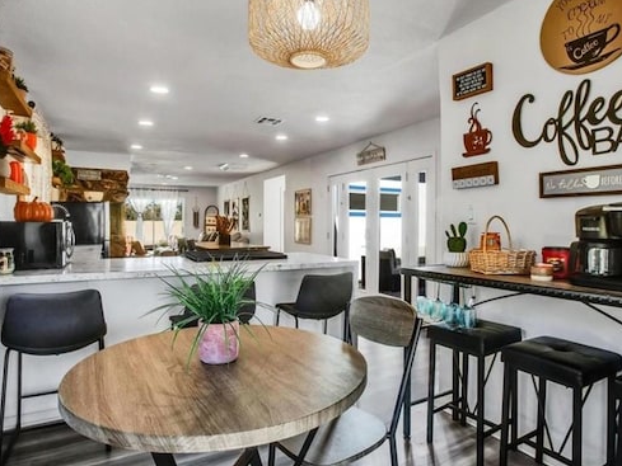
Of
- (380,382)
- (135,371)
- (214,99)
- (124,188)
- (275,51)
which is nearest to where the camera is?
(135,371)

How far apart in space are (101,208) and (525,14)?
19.4 feet

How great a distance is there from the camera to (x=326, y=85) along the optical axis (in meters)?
3.81

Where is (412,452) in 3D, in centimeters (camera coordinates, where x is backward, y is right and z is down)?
(-228, 56, 122)

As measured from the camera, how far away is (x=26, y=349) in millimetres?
2150

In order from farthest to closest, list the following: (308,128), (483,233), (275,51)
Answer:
(308,128) > (483,233) > (275,51)

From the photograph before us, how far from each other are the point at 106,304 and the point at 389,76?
113 inches

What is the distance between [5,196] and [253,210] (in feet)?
23.4

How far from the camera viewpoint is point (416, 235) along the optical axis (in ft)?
17.4

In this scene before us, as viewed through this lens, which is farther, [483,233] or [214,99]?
[214,99]

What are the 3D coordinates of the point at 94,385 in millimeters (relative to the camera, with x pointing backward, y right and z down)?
(-1227, -632, 446)

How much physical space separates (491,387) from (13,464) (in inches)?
106

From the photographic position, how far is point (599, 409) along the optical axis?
6.56ft

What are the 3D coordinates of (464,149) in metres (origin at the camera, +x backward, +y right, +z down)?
(-2.69, 1.02, -0.55)

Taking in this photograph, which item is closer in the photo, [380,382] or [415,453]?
[415,453]

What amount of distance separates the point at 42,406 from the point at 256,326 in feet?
5.83

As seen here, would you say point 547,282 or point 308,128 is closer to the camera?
point 547,282

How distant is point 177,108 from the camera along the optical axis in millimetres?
4582

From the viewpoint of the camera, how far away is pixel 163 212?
1352cm

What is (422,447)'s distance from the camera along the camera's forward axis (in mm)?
2335

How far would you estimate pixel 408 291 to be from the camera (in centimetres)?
263

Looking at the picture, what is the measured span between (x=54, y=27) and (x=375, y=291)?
4.87 metres

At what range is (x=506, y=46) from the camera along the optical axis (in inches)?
95.5
